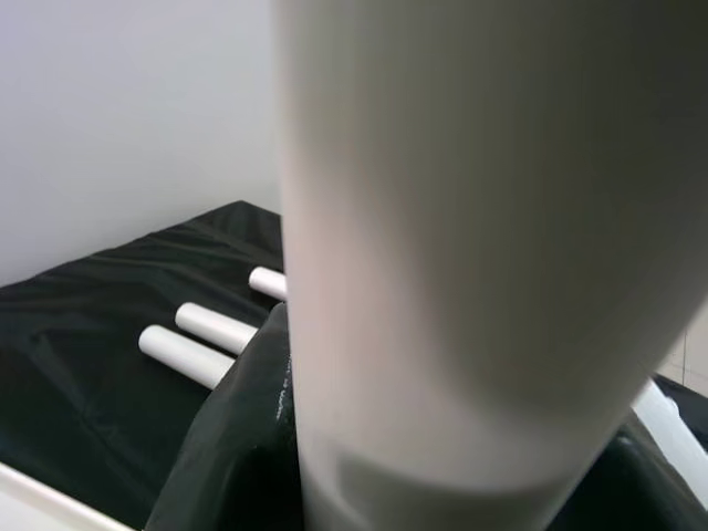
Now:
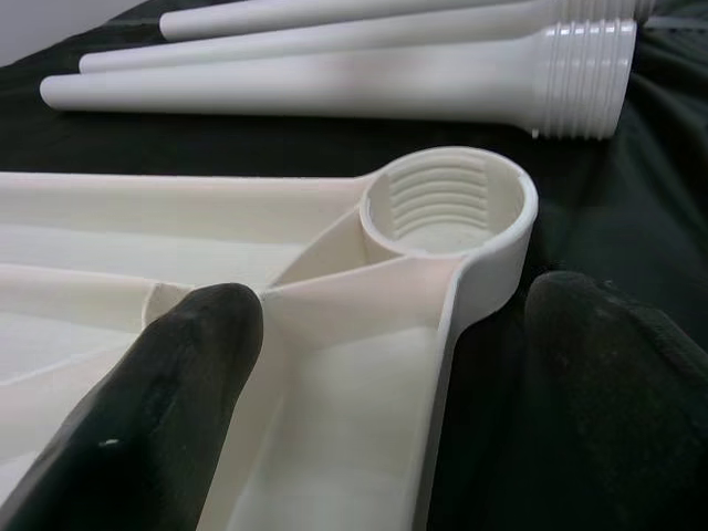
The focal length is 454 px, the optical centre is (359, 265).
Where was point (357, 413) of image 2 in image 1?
out of view
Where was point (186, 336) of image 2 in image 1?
on the gripper
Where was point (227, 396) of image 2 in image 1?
on the gripper
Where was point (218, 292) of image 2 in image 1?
on the gripper
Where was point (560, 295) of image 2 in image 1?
on the gripper
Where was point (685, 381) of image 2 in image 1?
on the gripper
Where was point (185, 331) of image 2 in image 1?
on the gripper
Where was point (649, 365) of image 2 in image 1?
on the gripper
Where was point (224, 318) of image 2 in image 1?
on the gripper
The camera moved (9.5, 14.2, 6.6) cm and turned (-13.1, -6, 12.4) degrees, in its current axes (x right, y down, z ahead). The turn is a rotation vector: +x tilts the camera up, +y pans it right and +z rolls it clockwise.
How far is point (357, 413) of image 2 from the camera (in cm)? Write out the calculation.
In image 1: out of view, so can't triangulate
Estimated depth: about 12.9 cm
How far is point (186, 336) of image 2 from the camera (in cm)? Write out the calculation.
In image 1: it moves with the camera, so can't triangulate
Estimated depth: about 6.9 cm
